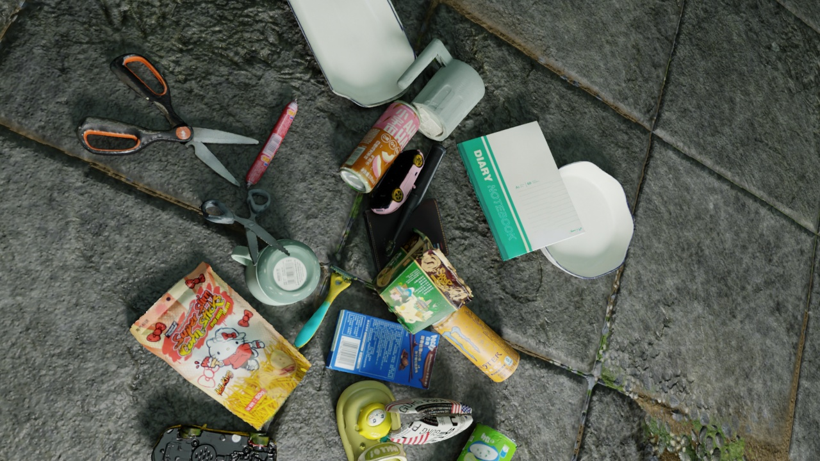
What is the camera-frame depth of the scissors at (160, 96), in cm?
78.7
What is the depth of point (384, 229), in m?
0.895
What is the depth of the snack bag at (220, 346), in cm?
76.2
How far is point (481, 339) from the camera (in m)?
0.872
